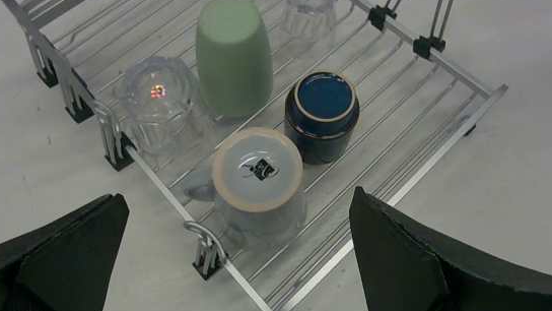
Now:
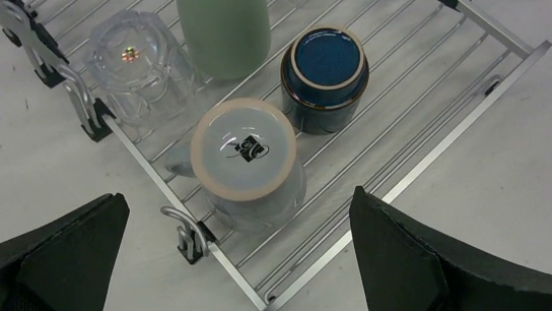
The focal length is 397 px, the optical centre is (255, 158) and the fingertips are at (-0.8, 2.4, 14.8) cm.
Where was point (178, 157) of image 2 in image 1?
[196, 180]
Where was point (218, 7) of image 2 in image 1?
[233, 54]
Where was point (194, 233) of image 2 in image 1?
[212, 244]
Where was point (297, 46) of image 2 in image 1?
[300, 85]
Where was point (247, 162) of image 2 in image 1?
[260, 181]
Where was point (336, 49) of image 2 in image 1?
[332, 89]
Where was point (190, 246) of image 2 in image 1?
[208, 257]
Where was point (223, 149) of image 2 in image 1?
[240, 169]
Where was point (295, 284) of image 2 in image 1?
[299, 293]
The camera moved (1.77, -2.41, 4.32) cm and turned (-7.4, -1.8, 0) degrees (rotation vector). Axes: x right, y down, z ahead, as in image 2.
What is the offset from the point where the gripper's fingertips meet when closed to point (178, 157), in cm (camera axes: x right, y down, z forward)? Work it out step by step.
In image 1: (196, 180)
Lens distortion: small
With the camera's turn undone = (196, 180) rotated by (7.4, 1.8, 0) degrees = (209, 129)
Disparity in x = 209 - 178 = 31 px
Pixels from centre = 209 - 255 = -46 px
Depth = (focal length · move right - pixels from centre · move ahead) / disparity = (397 · 1.77 - (-46) · 4.32) / 31 = (702.69 - (-198.72)) / 31 = 901.41 / 31 = 29.1 cm
Right of the camera = (x - centre x) · depth / focal length = (178 - 255) · 29.1 / 397 = -5.6 cm
Down from the camera = (y - centre y) · depth / focal length = (157 - 158) · 29.1 / 397 = -0.1 cm
From the fingertips = (right, down, depth) - fingertips = (-5.6, -0.1, 29.1) - (-0.8, 2.4, 14.8) = (-4.8, -2.5, 14.3) cm
Between the fingers? no
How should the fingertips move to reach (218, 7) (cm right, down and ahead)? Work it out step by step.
In image 1: (233, 54)
Lens distortion: small
With the camera's turn undone = (233, 54) rotated by (7.4, 1.8, 0) degrees = (245, -3)
Disparity in x = 245 - 218 = 27 px
Pixels from centre = 245 - 255 = -10 px
Depth = (focal length · move right - pixels from centre · move ahead) / disparity = (397 · 1.77 - (-10) · 4.32) / 27 = (702.69 - (-43.2)) / 27 = 745.89 / 27 = 27.6 cm
Right of the camera = (x - centre x) · depth / focal length = (218 - 255) · 27.6 / 397 = -2.6 cm
Down from the camera = (y - centre y) · depth / focal length = (7 - 158) · 27.6 / 397 = -10.5 cm
From the fingertips = (right, down, depth) - fingertips = (-2.6, -10.5, 27.6) - (-0.8, 2.4, 14.8) = (-1.8, -12.9, 12.8) cm
Between the fingers? no
